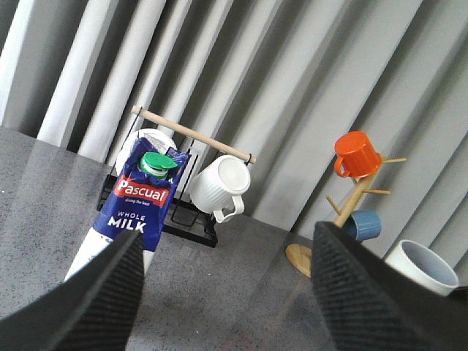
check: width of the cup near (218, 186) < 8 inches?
yep
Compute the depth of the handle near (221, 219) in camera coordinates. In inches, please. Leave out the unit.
25.6
